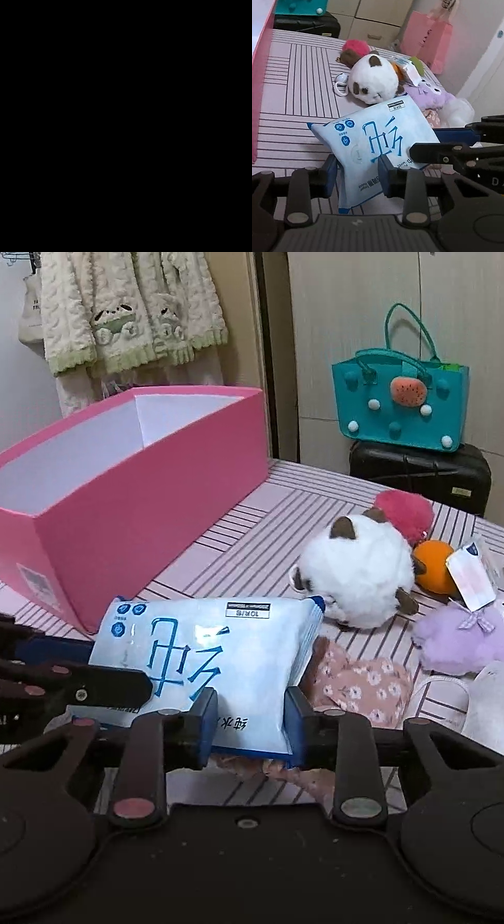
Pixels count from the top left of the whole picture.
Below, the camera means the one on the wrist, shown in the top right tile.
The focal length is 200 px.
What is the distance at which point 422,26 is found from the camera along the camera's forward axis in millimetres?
943

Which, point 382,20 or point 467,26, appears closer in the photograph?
point 467,26

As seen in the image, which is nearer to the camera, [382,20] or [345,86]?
[345,86]

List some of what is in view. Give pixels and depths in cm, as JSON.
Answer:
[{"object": "panda toy", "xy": [373, 83], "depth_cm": 24.8}, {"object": "worktop", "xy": [300, 86], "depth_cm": 27.0}, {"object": "wipes pack", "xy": [376, 140], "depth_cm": 15.3}]

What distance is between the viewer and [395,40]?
127.5 cm

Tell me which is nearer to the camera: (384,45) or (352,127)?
(352,127)

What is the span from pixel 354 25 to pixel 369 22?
0.321 feet

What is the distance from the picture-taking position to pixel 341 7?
0.954 metres

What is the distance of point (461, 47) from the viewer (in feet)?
2.697

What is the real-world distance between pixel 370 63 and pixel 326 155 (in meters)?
0.128

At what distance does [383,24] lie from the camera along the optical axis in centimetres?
114.7

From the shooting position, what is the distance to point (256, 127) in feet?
0.553

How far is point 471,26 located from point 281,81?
0.841m

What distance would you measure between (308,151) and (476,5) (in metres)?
0.919

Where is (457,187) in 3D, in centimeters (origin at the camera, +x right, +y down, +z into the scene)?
(3.4, 2.6, 7.9)

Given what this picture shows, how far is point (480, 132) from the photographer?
6.68 inches

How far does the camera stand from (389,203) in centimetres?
19.6

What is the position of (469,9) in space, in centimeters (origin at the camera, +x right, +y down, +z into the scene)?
(43.9, -52.0, 75.5)
